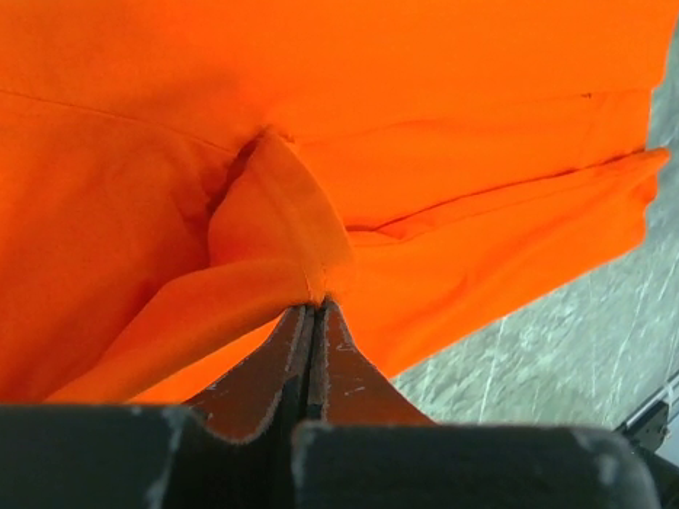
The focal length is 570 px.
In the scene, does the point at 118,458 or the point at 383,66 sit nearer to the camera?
the point at 118,458

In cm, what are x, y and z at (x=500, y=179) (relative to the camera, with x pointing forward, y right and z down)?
(38.6, 11.0, -5.1)

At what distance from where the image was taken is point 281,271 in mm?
168

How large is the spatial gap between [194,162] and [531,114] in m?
0.242

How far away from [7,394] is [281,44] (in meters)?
0.189

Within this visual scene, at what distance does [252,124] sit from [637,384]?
1.895ft

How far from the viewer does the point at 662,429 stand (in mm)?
706

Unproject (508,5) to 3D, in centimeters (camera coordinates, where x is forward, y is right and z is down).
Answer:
(33.2, 10.0, -14.8)

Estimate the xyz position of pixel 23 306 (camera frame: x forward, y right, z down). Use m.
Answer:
(0.224, -0.125, 0.020)

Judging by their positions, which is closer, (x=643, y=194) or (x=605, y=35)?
(x=605, y=35)

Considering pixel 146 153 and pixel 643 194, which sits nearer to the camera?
pixel 146 153

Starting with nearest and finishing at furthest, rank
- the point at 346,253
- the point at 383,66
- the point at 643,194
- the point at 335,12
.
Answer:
the point at 346,253
the point at 335,12
the point at 383,66
the point at 643,194

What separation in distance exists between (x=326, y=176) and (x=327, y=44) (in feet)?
0.215

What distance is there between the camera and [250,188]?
0.216 meters

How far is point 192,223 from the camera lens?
251mm

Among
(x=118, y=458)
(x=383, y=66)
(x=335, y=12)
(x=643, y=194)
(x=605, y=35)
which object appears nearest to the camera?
(x=118, y=458)

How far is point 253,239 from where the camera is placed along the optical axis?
0.646ft

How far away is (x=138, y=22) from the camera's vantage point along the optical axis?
0.220 m

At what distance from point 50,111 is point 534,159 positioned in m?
0.311

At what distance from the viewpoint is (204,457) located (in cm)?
4.3

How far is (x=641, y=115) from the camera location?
1.533ft

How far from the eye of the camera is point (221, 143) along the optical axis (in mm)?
250

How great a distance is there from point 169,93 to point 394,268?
0.170 m
